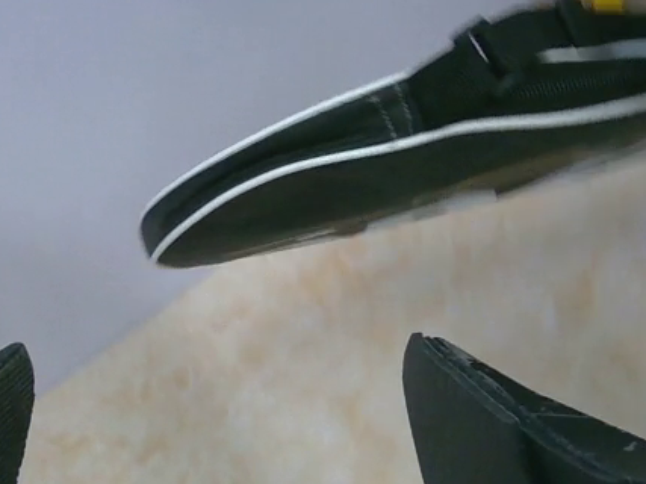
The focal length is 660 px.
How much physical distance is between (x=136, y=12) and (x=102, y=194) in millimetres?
156

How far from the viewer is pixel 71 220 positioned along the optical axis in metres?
0.546

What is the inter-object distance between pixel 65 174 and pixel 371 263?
0.277 meters

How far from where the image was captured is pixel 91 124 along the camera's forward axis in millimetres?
507

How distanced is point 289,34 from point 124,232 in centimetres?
22.8

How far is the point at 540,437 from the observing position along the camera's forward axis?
0.299ft

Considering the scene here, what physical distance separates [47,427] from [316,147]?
0.490 m

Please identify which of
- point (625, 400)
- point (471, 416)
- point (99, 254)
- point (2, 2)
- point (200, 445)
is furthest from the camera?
point (99, 254)

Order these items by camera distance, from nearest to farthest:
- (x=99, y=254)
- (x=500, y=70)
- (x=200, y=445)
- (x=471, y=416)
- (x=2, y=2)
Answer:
(x=471, y=416), (x=500, y=70), (x=2, y=2), (x=200, y=445), (x=99, y=254)

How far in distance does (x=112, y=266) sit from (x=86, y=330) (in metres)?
0.078

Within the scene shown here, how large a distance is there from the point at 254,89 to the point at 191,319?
0.223 m

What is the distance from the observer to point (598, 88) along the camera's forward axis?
0.753 feet

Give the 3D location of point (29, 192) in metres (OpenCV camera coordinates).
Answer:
(-0.239, -0.041, 0.506)

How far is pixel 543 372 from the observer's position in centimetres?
50.1

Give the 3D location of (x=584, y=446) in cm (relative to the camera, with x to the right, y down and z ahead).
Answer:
(3.3, 2.6, 8.8)

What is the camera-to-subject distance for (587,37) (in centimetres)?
23.0

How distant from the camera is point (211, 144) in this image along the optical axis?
58.7cm

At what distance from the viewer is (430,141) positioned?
0.764 feet

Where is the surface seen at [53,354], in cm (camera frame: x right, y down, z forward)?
(-26.9, 11.2, 61.8)

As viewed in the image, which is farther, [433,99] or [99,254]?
[99,254]

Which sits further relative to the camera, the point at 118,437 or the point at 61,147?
the point at 118,437

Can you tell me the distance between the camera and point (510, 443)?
9.7 centimetres

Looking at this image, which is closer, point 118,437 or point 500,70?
point 500,70
